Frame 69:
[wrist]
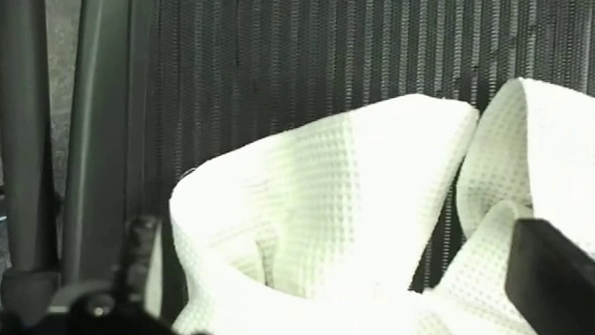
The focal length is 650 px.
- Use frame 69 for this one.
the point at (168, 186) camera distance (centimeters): 35.3
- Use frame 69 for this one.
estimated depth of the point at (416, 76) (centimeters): 37.4
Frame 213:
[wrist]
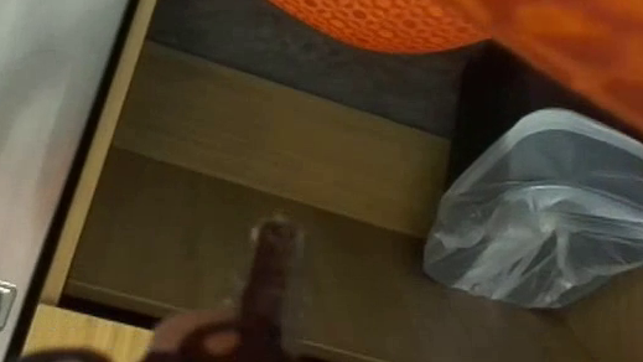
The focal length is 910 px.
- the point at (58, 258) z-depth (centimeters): 96.2
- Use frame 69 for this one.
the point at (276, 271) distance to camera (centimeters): 35.2
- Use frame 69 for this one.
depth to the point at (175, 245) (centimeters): 33.7
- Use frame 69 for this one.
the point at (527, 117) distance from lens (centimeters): 34.7
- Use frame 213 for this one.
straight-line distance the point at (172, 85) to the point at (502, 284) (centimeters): 66.0
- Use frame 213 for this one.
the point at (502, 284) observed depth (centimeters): 139.4
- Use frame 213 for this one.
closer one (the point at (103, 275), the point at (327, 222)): point at (103, 275)
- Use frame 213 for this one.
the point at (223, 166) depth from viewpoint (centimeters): 155.9
